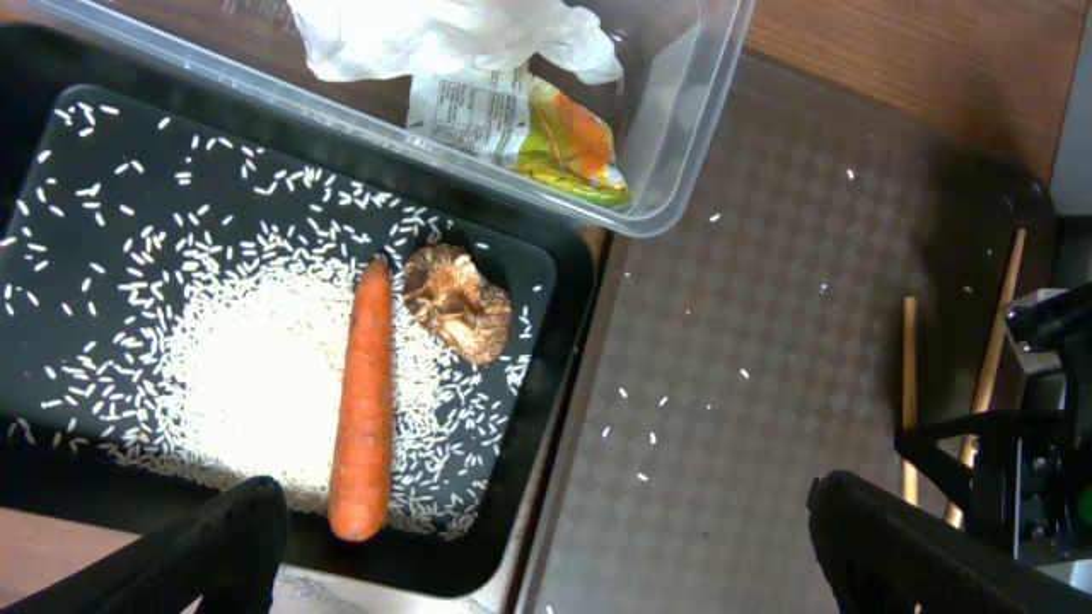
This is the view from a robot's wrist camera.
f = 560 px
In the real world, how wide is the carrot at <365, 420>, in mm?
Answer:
That'd be about 23 mm.
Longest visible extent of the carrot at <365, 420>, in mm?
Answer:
close to 130 mm
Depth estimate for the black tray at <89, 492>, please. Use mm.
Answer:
Approximately 248 mm.
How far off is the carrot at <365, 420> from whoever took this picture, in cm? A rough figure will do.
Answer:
Depth: 26 cm.
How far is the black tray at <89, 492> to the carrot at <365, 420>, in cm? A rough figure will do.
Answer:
The distance is about 13 cm.
